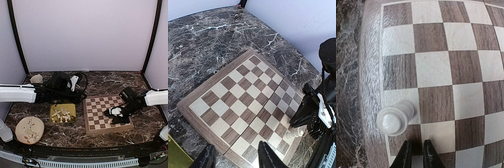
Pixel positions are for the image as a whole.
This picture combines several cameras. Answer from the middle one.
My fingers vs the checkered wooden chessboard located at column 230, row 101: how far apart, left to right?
Left: 0.012 m
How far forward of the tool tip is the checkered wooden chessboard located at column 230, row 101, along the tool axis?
Approximately 0.170 m
